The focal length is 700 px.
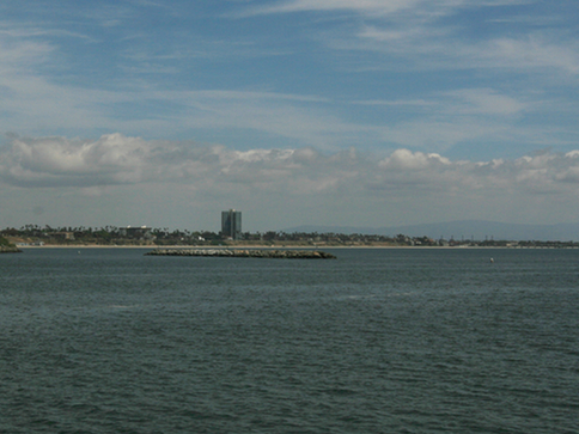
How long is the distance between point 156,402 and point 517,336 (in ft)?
83.5

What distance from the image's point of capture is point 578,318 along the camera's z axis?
52.3 meters

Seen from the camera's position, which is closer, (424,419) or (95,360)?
(424,419)

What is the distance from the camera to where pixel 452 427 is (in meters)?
20.9

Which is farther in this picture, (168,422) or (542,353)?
(542,353)

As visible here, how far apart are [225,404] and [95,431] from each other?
16.0ft

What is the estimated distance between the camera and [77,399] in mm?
23342

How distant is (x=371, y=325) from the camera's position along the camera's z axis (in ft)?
152

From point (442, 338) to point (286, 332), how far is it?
8.97m

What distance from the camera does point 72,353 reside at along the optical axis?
3317cm

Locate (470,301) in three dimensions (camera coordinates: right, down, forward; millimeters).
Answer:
(16906, 7968, 67018)

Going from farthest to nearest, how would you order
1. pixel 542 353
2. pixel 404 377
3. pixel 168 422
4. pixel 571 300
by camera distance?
pixel 571 300 > pixel 542 353 > pixel 404 377 > pixel 168 422

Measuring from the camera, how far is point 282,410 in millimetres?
22452

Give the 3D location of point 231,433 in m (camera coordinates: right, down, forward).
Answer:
(-1.64, 6.10, 19.75)

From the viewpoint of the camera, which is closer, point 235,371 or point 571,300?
point 235,371

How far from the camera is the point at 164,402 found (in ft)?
76.3

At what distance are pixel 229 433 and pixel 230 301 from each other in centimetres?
4536

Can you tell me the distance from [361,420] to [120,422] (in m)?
7.25

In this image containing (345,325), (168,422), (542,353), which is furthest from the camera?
(345,325)

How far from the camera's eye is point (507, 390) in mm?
26213

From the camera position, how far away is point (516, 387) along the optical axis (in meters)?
26.6

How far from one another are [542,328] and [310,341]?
16917 millimetres

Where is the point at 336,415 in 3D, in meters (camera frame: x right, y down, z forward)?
(1.46, 6.18, 22.03)
